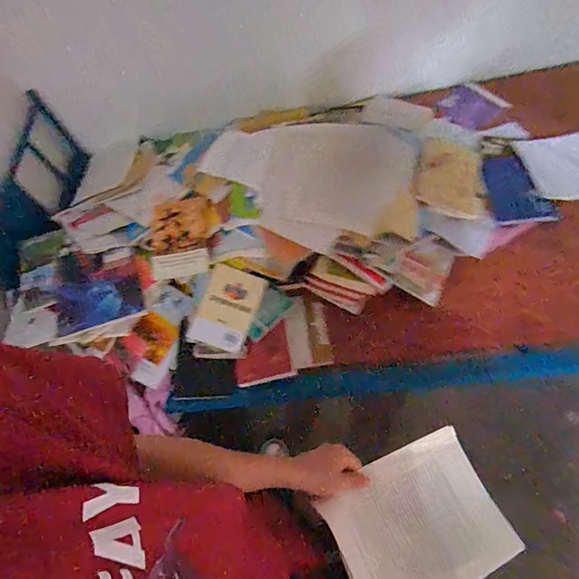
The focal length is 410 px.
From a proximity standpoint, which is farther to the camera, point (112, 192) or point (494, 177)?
point (112, 192)

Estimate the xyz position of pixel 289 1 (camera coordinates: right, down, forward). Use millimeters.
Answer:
(1, -652, 933)

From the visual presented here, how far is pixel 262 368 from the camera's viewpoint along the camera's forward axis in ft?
3.408

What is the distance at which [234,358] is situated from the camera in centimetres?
105.6

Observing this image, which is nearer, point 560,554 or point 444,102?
point 560,554

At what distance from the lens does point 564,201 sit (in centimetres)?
97.8

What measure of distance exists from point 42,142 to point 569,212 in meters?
1.482

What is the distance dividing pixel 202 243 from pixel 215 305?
16.5cm

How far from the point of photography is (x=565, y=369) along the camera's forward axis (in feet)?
2.982

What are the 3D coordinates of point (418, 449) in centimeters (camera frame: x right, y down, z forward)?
(20.4, 25.3, 65.3)

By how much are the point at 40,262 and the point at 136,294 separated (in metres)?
0.257

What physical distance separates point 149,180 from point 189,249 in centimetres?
32.3

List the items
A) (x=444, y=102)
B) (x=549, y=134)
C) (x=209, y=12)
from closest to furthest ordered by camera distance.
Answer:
(x=209, y=12) → (x=549, y=134) → (x=444, y=102)

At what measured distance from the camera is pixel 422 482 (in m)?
0.643

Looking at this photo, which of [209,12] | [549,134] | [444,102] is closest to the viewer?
[209,12]

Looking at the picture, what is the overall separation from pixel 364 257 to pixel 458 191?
0.995 feet

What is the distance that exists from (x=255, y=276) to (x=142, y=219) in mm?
330

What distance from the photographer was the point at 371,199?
0.958m

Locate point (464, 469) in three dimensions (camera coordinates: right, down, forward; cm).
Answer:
(27.3, 28.2, 64.4)

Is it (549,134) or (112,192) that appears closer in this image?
(549,134)

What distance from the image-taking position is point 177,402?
103.4 cm

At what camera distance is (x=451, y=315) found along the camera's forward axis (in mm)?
967

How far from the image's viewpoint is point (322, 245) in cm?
100.0
